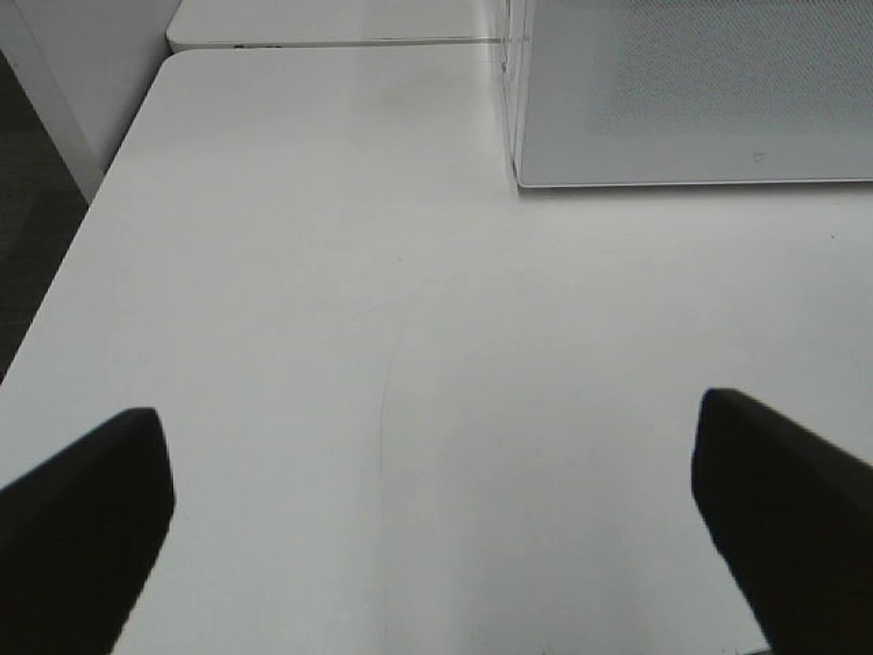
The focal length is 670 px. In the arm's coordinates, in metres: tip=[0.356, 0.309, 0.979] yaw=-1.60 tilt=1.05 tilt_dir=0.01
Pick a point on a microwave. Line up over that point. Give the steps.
Microwave: pixel (629, 92)
Where the gripper would land: below the image
Offset right in the image ≈ 0.129 m
Offset up in the image ≈ 0.355 m
Image right, in the arm's axes = (cos(yaw), sin(yaw)) = (cos(-1.60), sin(-1.60)) = (-0.029, -1.000)
Image up, in the arm's axes = (-sin(yaw), cos(yaw)) = (1.000, -0.029)
Move = offset right · image right + offset up · image up = 0.129 · (-0.029, -1.000) + 0.355 · (1.000, -0.029) = (0.351, -0.139) m
Target = tip + move = (0.356, 0.309) + (0.351, -0.139) = (0.707, 0.170) m
Distance to move = √(0.351² + (-0.139)²) = 0.378 m
Lined up to begin with (within 0.02 m)? 0.378 ≥ 0.02, so no
